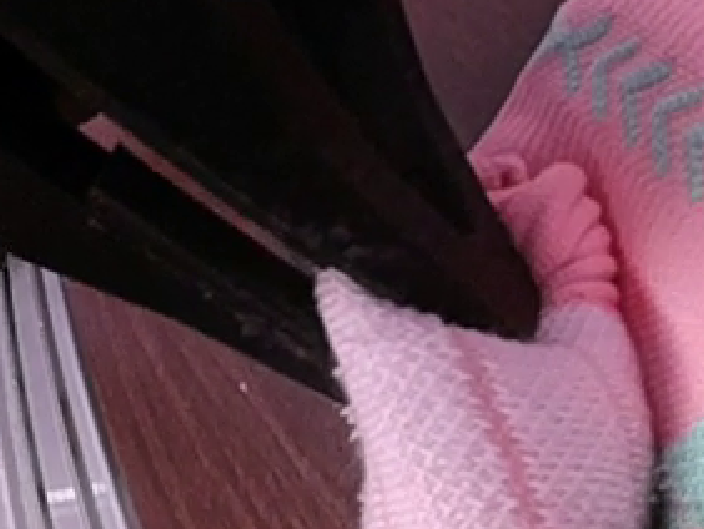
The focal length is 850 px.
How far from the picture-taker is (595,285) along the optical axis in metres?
0.097

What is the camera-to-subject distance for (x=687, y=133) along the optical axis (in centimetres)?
9.4

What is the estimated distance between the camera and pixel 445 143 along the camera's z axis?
10.1 cm

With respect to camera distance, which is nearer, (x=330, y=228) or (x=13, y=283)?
(x=330, y=228)

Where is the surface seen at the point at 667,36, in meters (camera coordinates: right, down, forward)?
(0.040, -0.029, 0.101)

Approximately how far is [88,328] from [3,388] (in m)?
0.087

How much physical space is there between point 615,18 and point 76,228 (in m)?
0.076

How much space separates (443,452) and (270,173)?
31 mm

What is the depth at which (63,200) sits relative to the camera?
0.283 ft

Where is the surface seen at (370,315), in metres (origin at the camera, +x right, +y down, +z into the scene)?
(0.002, 0.006, 0.092)

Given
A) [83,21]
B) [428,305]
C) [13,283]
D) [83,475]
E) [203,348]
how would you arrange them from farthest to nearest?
1. [13,283]
2. [83,475]
3. [203,348]
4. [428,305]
5. [83,21]

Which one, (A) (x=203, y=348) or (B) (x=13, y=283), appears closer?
(A) (x=203, y=348)

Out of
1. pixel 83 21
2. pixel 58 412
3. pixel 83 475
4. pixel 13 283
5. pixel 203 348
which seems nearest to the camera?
pixel 83 21

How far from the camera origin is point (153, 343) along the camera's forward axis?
21.5cm

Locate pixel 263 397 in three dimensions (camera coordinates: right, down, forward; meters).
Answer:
(-0.018, 0.027, 0.168)

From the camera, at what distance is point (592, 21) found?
0.376 feet

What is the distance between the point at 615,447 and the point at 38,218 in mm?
64

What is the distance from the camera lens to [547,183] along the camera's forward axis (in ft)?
0.349

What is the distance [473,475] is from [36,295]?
267 mm

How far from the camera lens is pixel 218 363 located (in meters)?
0.186

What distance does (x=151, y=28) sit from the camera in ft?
0.233

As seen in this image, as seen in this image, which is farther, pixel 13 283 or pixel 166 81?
pixel 13 283
